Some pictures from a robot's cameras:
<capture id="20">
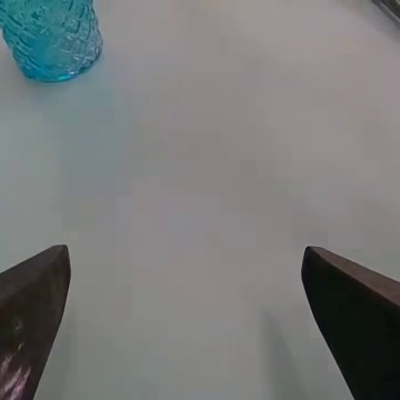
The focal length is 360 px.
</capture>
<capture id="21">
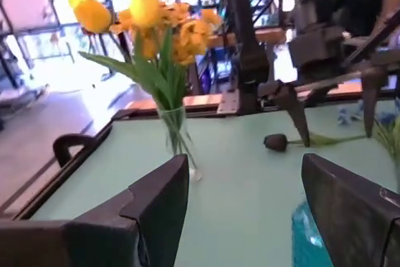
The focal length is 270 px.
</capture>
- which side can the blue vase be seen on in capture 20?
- Left.
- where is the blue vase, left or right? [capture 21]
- Right.
